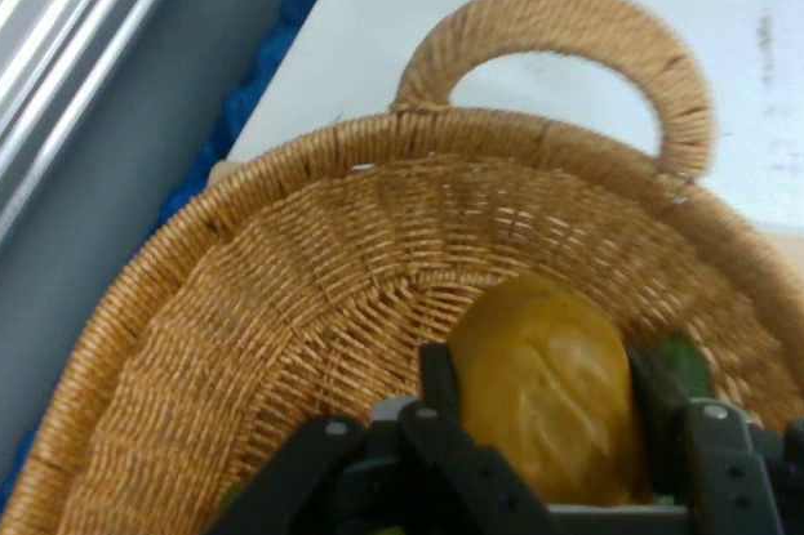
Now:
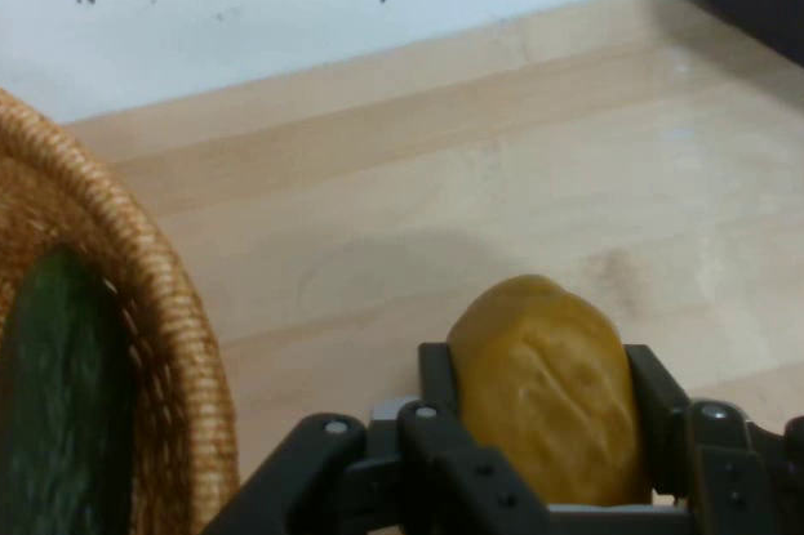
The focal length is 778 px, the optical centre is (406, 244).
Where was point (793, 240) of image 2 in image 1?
out of view
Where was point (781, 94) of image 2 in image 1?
out of view
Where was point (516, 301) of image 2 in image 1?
moved
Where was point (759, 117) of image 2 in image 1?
out of view
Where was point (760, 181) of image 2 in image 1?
out of view
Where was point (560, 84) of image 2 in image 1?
out of view
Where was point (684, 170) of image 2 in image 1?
out of view
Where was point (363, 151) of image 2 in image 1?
out of view
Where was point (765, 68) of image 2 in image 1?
out of view
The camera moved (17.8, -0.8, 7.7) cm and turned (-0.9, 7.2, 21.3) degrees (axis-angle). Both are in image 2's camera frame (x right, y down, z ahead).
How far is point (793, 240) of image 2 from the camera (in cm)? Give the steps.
Match in image 1: out of view, so can't triangulate
Estimated depth ~ 25.8 cm
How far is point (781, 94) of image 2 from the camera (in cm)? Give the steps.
Match in image 1: out of view, so can't triangulate
Estimated depth ~ 27.3 cm
